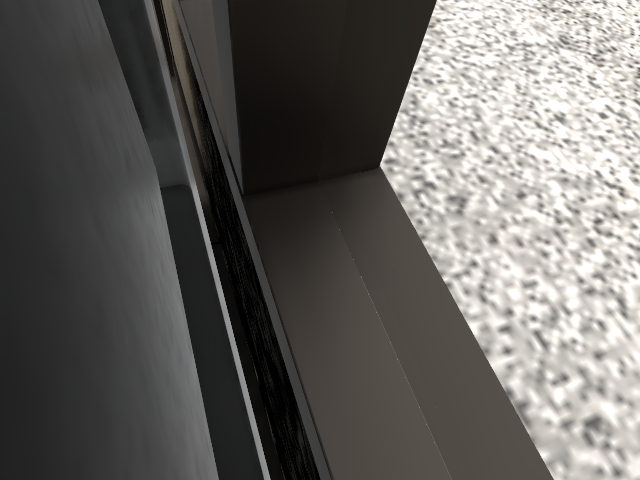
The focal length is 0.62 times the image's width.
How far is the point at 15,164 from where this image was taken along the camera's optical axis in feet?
0.498

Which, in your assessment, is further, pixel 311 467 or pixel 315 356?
pixel 311 467

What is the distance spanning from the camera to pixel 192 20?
16.31 inches

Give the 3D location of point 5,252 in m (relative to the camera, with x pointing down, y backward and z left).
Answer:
(0.004, -0.128, 0.099)

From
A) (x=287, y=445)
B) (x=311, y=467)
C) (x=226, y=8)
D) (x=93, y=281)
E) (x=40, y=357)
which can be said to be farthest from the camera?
(x=287, y=445)

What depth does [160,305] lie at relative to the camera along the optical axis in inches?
16.86

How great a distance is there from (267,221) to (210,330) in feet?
1.912

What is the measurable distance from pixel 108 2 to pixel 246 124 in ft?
1.778

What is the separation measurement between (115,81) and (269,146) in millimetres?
372

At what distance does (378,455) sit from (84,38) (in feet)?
1.377

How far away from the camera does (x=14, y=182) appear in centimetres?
14.7

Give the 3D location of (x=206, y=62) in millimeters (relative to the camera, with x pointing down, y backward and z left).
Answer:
(-168, -382, 107)

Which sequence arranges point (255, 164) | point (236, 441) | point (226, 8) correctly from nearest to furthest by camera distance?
point (226, 8)
point (255, 164)
point (236, 441)

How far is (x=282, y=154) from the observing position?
281 millimetres

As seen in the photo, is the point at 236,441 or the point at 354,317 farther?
the point at 236,441

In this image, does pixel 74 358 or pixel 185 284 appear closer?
pixel 74 358

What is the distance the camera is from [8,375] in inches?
4.43

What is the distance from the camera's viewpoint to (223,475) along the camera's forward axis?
0.686 meters

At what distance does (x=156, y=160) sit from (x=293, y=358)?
78.5 centimetres

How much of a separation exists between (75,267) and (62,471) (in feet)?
0.303

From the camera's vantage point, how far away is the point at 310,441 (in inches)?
10.17

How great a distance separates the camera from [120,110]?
501 mm

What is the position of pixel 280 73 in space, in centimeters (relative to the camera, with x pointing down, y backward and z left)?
(-9.3, -22.5, 2.2)
